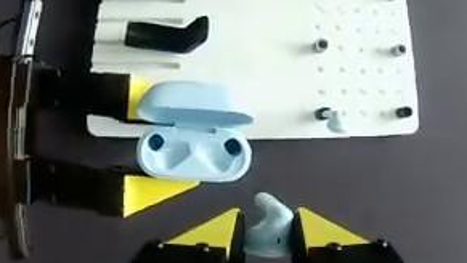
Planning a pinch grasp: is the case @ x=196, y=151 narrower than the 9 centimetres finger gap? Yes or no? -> yes
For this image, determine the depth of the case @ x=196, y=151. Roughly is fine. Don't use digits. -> fourteen centimetres
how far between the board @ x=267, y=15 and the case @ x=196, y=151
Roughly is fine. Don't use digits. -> eighteen centimetres
